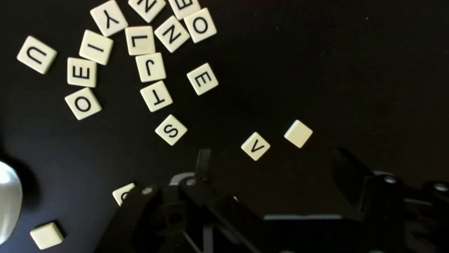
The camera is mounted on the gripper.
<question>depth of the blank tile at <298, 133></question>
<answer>roughly 8.9 inches</answer>
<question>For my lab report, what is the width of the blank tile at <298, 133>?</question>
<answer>roughly 0.8 inches</answer>
